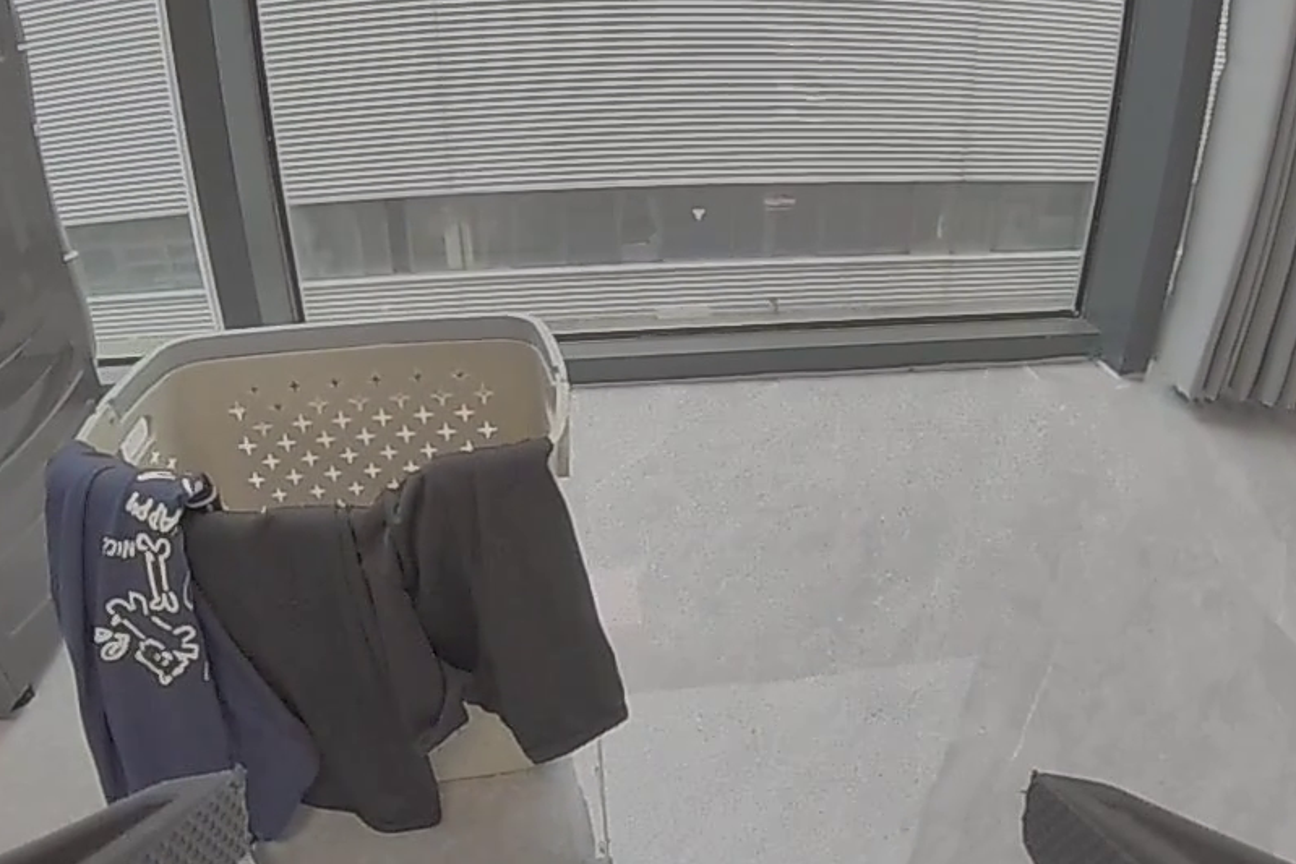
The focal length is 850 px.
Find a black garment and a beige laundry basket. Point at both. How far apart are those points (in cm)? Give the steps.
Black garment: at (487, 547), depth ≈ 54.6 cm
Beige laundry basket: at (292, 417), depth ≈ 78.9 cm
Gap in the image plane ≈ 23.8 cm
Depth gap = 78.9 - 54.6 = 24.3 cm
Total distance = sqrt(gap in the image plane^2 + depth gap^2) = sqrt(23.8^2 + 24.3^2) = 34.0 cm
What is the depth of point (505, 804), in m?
0.691
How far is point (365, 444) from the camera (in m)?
0.810
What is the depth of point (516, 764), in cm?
71.3
